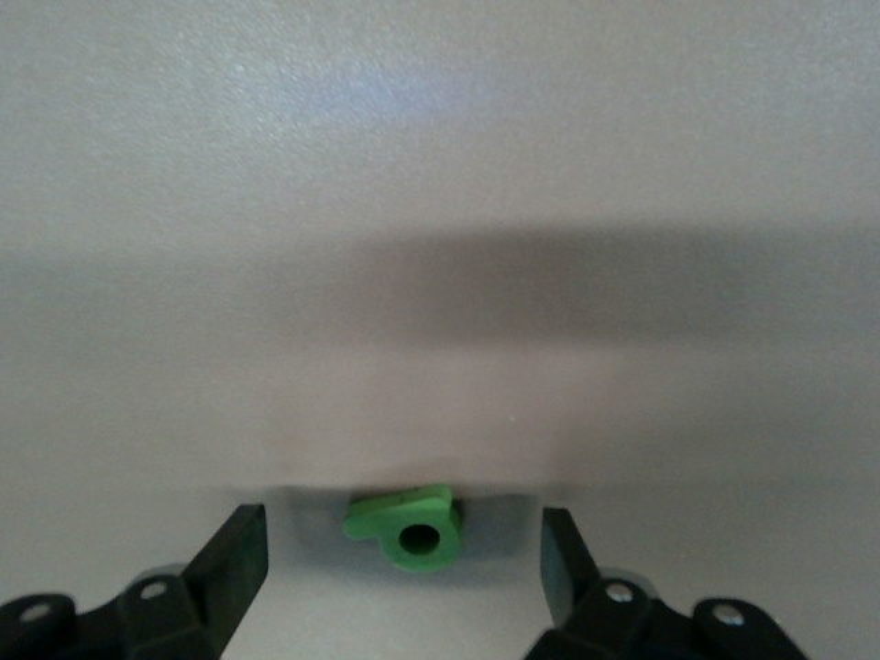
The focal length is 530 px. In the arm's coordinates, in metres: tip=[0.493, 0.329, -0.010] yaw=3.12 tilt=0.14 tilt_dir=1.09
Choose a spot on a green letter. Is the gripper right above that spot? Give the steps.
Green letter: pixel (406, 527)
Where the gripper would land: (408, 525)
Offset right in the picture ≈ 0.001 m
Offset up in the picture ≈ 0.006 m
Picture right, in the arm's axes = (cos(yaw), sin(yaw)) = (cos(3.12), sin(3.12)) = (-1.000, 0.022)
Picture up, in the arm's axes = (-sin(yaw), cos(yaw)) = (-0.022, -1.000)
Move = offset right * picture right + offset up * picture up = 0.001 * (-1.000, 0.022) + 0.006 * (-0.022, -1.000) = (-0.001, -0.006) m
Target = tip + move = (0.493, 0.329) + (-0.001, -0.006) = (0.492, 0.323) m
Distance to move = sqrt((-0.001)^2 + (-0.006)^2) = 0.006 m
Lined up (within 0.02 m)? 0.006 < 0.02, so yes
